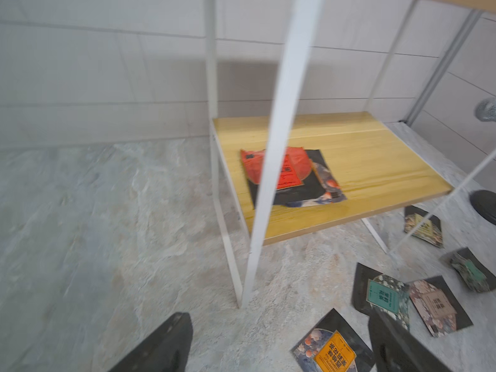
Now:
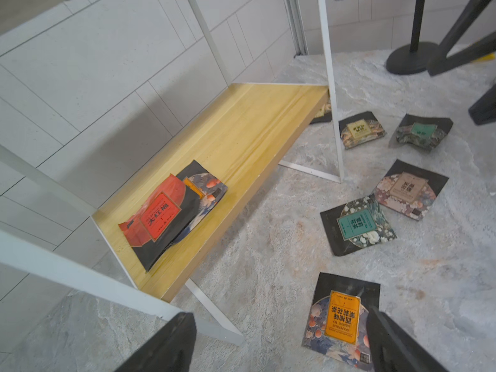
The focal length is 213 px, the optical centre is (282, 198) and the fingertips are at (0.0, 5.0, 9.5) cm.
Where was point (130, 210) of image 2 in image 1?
[250, 144]
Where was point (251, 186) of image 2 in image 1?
[362, 213]
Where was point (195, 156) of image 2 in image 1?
[319, 146]
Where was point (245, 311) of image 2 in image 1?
[257, 285]
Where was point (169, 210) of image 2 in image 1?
[291, 176]
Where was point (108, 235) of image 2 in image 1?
[224, 148]
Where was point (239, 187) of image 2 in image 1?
[352, 206]
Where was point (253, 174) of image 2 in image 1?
[368, 205]
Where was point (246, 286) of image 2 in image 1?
[267, 266]
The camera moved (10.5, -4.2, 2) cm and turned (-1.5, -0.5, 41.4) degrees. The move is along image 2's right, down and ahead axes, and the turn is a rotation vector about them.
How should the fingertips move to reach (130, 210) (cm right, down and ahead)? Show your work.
Match in image 1: (250, 144)
Lens distortion: small
With the camera's turn undone = (250, 144) rotated by (1.5, 0.5, -41.4) degrees = (222, 173)
Disparity in x = 222 − 130 = 92 px
Pixels from centre = 222 − 282 = -60 px
Depth = (focal length × move right − pixels from centre × move ahead) / disparity = (213 × 10.5 − (-60) × 2) / 92 = (2236.5 − (-120)) / 92 = 2356.5 / 92 = 25.6 cm
Right of the camera = (x − centre x) × depth / focal length = (130 − 282) × 25.6 / 213 = -18.3 cm
Down from the camera = (y − centre y) × depth / focal length = (210 − 198) × 25.6 / 213 = 1.4 cm
Offset = (right, down, depth) − fingertips = (-18.3, 1.4, 25.6) − (0.0, 5.0, 9.5) = (-18.3, -3.6, 16.1) cm
Between the fingers? no
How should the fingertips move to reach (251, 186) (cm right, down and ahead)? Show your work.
Match in image 1: (362, 213)
Lens distortion: small
With the camera's turn undone = (362, 213) rotated by (1.5, 0.5, -41.4) degrees = (352, 150)
Disparity in x = 352 − 251 = 101 px
Pixels from centre = 352 − 282 = 70 px
Depth = (focal length × move right − pixels from centre × move ahead) / disparity = (213 × 10.5 − 70 × 2) / 101 = (2236.5 − 140) / 101 = 2096.5 / 101 = 20.8 cm
Right of the camera = (x − centre x) × depth / focal length = (251 − 282) × 20.8 / 213 = -3.0 cm
Down from the camera = (y − centre y) × depth / focal length = (186 − 198) × 20.8 / 213 = -1.2 cm
Offset = (right, down, depth) − fingertips = (-3.0, -1.2, 20.8) − (0.0, 5.0, 9.5) = (-3.0, -6.2, 11.3) cm
Between the fingers? no
